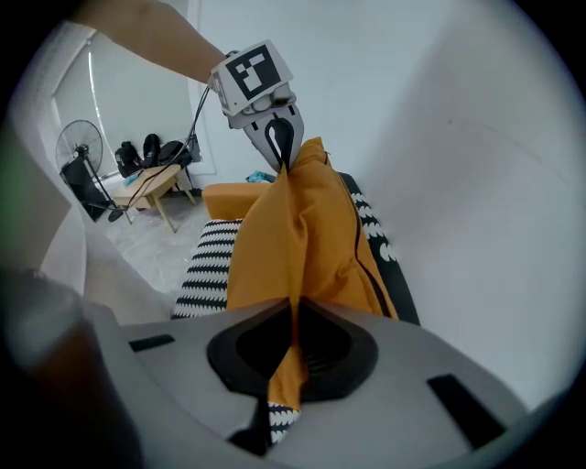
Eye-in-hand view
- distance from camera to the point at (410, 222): 24.2 centimetres.
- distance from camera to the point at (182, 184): 112.6 centimetres.
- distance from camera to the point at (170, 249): 92.8 centimetres.
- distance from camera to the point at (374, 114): 32.1 centimetres.
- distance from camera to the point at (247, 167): 116.6 centimetres.
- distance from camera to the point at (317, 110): 82.6 centimetres.
